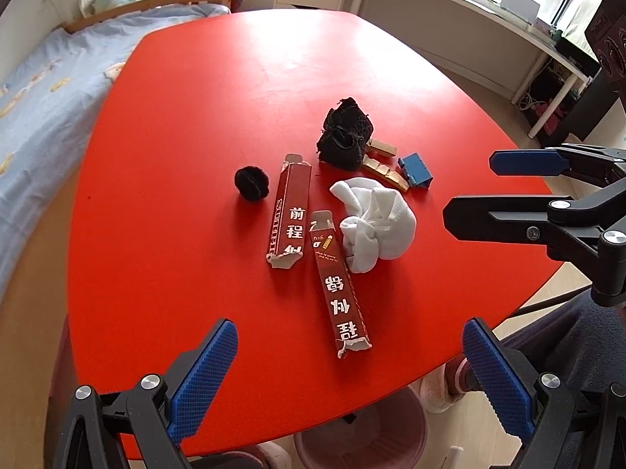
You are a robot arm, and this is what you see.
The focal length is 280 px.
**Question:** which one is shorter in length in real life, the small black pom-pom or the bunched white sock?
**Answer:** the small black pom-pom

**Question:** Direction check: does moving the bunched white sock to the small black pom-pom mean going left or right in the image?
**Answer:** left

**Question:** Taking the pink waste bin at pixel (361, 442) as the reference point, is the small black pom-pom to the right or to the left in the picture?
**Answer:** left

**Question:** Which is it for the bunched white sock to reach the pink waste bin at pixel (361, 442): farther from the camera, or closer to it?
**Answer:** farther

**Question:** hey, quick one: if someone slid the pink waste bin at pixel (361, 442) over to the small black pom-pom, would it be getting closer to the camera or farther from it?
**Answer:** closer

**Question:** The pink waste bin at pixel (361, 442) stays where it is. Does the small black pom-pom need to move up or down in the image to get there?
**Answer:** down

